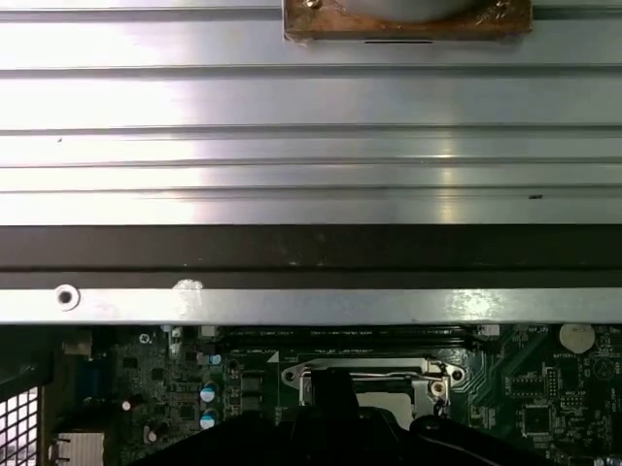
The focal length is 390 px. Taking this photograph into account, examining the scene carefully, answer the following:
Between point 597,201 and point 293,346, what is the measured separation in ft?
0.71

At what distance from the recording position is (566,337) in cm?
21.2

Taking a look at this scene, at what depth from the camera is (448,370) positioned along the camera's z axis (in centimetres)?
21.5

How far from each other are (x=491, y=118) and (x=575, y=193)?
0.245 ft

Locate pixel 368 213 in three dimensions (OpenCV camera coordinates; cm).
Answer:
(3.9, -1.5, 25.0)

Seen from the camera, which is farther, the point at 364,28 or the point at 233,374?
the point at 364,28

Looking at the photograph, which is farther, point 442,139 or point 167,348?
point 442,139

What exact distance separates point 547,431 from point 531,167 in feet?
0.53

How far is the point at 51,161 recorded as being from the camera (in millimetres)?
245

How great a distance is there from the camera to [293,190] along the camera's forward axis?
250mm

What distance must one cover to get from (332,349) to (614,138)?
8.99 inches

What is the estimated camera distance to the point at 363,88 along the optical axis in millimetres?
248

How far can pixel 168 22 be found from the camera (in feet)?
0.81

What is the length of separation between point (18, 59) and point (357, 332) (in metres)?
0.28

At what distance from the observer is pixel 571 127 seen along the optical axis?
25.0cm

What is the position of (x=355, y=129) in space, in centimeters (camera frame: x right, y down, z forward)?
(3.0, -6.9, 24.9)

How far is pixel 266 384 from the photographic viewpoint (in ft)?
0.71

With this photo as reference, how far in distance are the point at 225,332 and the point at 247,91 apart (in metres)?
0.15

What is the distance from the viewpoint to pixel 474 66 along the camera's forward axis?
248 millimetres

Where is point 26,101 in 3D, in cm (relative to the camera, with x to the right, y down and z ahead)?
(-18.3, -8.8, 24.7)

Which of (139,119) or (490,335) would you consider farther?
(139,119)
